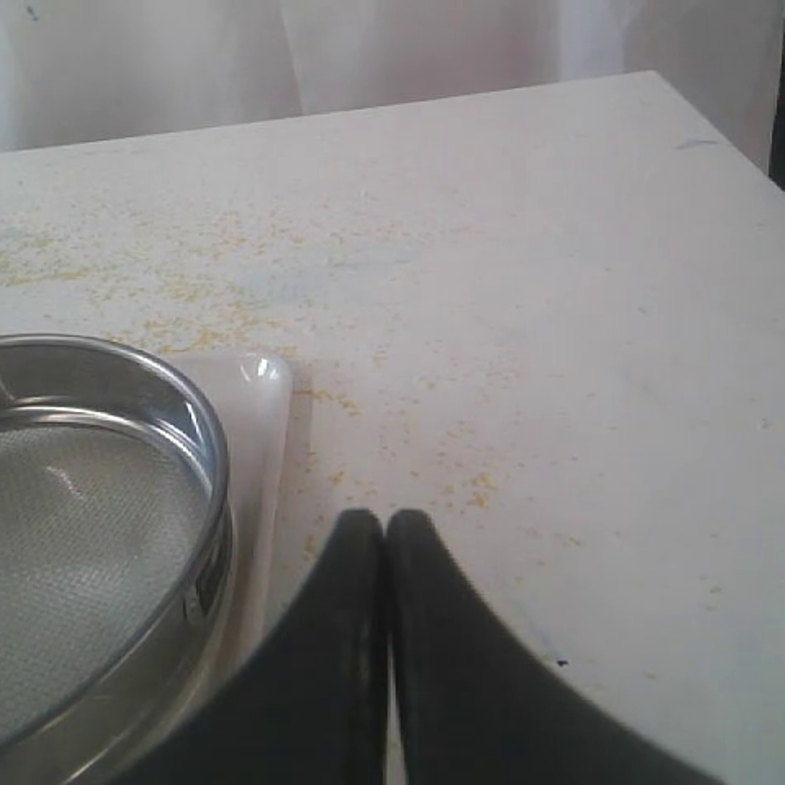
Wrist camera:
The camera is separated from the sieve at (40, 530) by 32.6 centimeters.
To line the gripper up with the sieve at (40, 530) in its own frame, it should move 13.1 centimeters to the left and 10.5 centimeters down.
